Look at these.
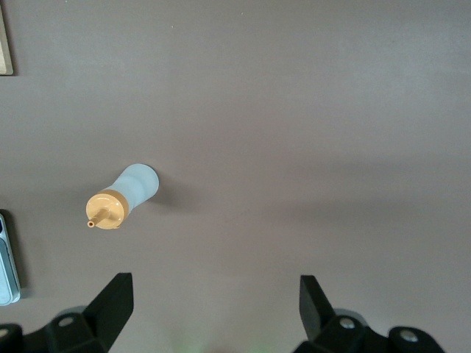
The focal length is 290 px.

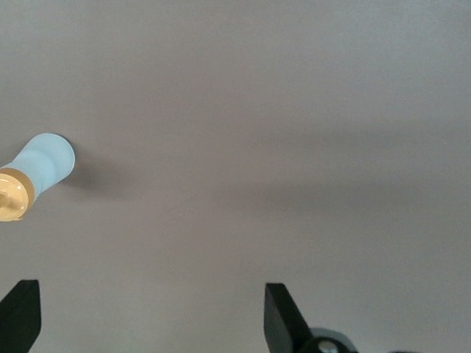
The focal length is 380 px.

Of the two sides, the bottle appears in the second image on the left.
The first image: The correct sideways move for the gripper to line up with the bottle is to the left.
